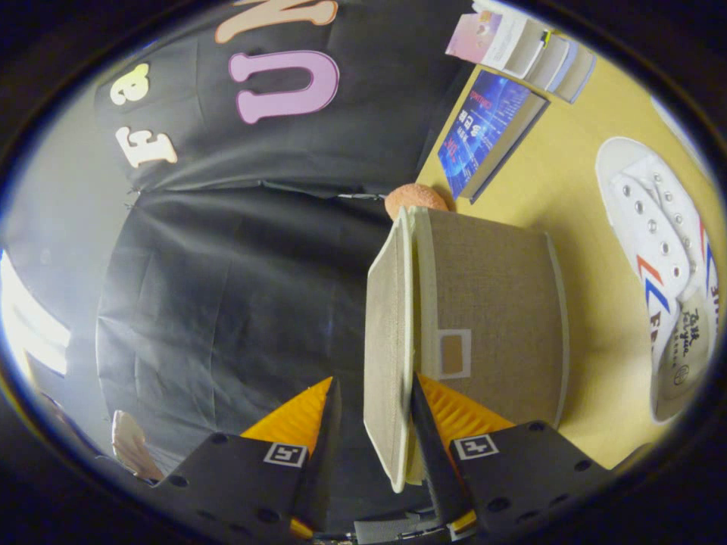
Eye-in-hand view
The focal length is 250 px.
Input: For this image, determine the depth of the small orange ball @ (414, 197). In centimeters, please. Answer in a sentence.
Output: The depth is 50.5 centimetres.
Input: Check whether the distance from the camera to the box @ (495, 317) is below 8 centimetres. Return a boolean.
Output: False
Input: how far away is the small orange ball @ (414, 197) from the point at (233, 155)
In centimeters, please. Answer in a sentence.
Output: It comes to 72.5 centimetres.
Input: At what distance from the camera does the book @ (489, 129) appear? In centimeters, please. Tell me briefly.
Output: Depth: 28.2 centimetres.
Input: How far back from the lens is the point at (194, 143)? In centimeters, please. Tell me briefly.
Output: 64.3 centimetres, roughly.
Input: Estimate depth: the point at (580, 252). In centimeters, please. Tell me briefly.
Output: Looks like 18.4 centimetres.
